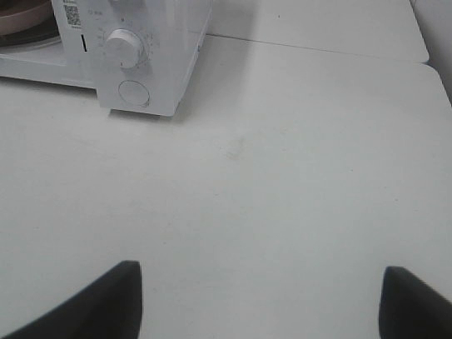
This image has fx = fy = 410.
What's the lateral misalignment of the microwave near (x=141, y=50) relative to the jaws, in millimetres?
left by 126
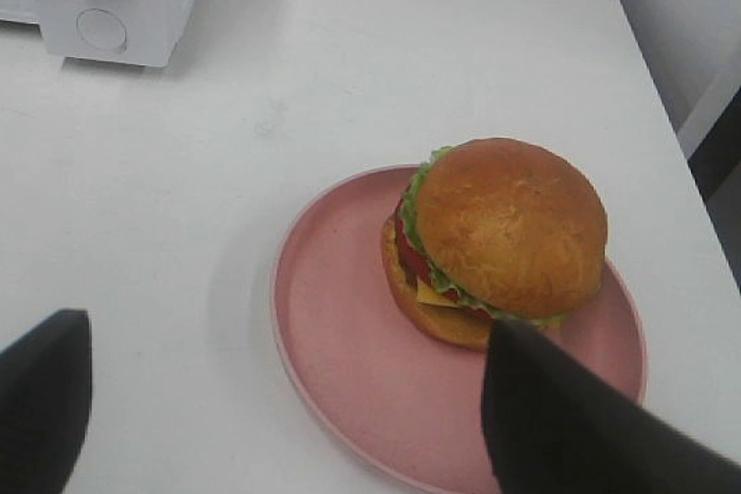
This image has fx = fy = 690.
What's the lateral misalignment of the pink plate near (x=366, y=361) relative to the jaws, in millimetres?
right by 41
